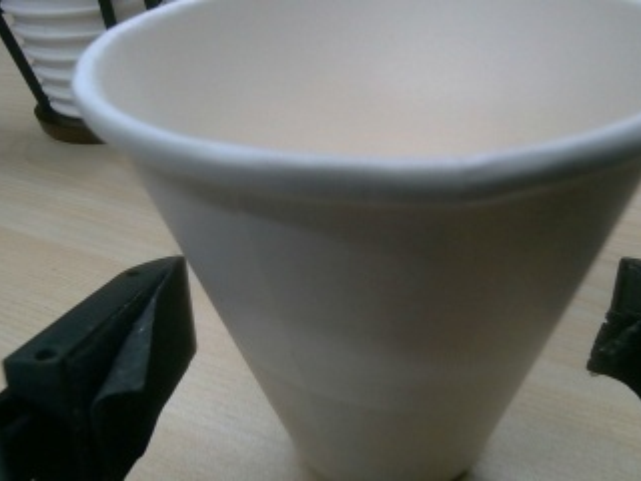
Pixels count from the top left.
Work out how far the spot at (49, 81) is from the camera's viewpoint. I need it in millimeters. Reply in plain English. The spot at (49, 81) has a depth from the camera of 275 millimeters.
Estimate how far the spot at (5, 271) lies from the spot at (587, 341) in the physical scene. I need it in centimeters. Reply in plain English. The direct distance between the spot at (587, 341) and the spot at (5, 271) works out to 23.3 centimeters.
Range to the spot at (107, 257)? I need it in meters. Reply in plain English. The range from the camera to the spot at (107, 257) is 0.198 meters.
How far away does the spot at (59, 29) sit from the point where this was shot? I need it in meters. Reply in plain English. Relative to the camera, the spot at (59, 29) sits at a depth of 0.251 meters.
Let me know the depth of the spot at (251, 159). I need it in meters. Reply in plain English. The z-distance from the camera to the spot at (251, 159) is 0.038 meters.
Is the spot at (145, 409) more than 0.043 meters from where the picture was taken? yes
